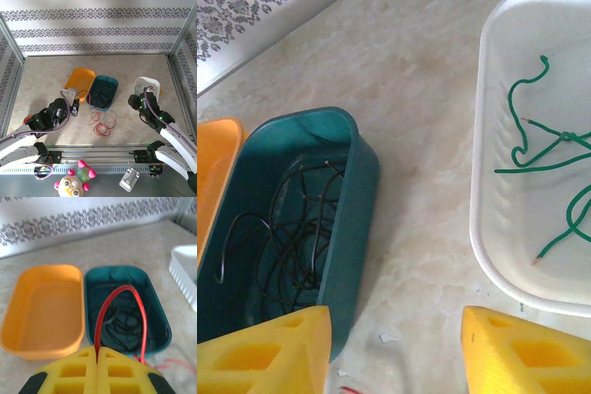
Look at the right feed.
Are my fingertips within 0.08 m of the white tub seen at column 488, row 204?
No
